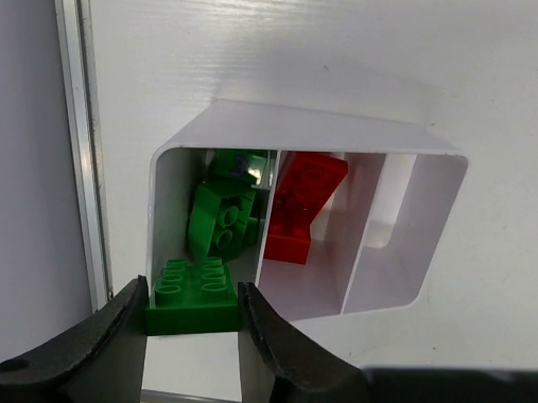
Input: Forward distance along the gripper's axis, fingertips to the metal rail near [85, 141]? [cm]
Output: approximately 17.4 centimetres
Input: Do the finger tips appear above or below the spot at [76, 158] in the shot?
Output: below
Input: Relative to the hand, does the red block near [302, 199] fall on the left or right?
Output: right
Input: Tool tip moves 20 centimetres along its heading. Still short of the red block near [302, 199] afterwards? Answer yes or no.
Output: no
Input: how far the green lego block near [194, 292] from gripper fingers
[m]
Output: approximately 0.004 metres
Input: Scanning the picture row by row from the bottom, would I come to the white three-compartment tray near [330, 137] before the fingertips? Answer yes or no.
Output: no
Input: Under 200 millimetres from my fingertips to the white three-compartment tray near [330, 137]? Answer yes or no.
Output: yes
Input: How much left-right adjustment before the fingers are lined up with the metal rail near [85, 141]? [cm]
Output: left: 9.1 centimetres
